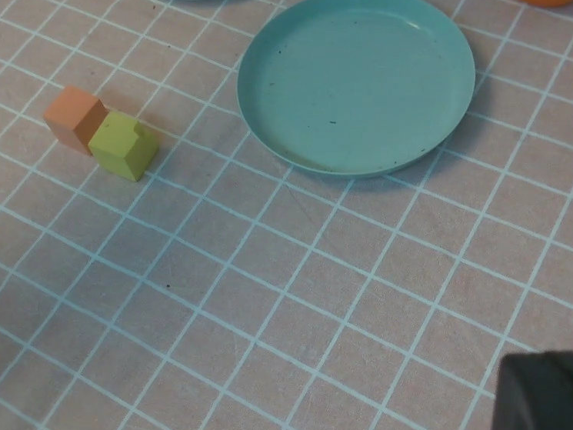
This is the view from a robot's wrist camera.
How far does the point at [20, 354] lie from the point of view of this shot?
496 millimetres
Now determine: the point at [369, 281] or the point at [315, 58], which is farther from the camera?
the point at [315, 58]
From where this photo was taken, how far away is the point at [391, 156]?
541 millimetres
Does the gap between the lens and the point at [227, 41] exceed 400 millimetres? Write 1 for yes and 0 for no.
1
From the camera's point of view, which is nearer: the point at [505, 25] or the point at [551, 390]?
the point at [551, 390]
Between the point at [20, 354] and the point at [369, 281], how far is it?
256 millimetres
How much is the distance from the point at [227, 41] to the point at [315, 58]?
85 millimetres
